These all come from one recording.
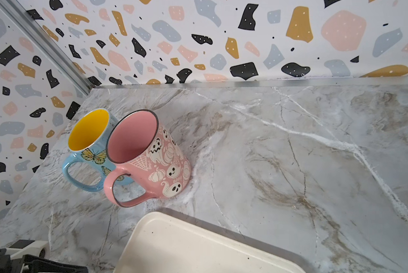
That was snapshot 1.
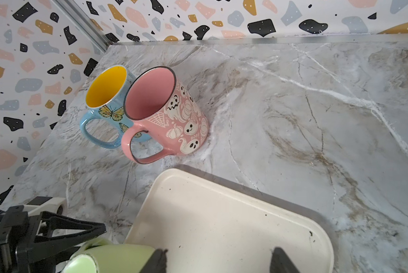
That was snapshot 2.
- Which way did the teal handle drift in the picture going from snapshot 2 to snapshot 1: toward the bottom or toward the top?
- Toward the bottom.
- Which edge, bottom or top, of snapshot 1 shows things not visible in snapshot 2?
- Top.
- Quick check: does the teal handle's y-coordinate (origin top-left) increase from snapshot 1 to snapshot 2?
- No.
